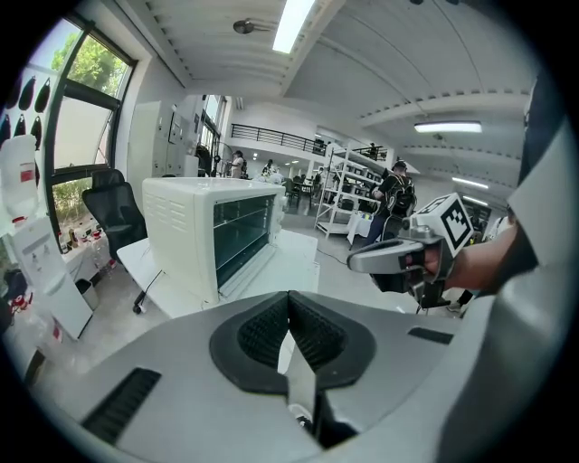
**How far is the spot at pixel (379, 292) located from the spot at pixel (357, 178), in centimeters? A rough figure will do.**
My estimate is 231 centimeters.

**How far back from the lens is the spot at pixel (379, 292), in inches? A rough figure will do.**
59 inches from the camera.

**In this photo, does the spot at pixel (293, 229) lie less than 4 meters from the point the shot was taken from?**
Yes.

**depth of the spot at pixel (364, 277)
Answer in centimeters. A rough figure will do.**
Around 177 centimeters.

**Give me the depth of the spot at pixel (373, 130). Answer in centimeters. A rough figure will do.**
It's about 282 centimeters away.

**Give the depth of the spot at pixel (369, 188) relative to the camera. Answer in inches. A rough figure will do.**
Roughly 121 inches from the viewpoint.

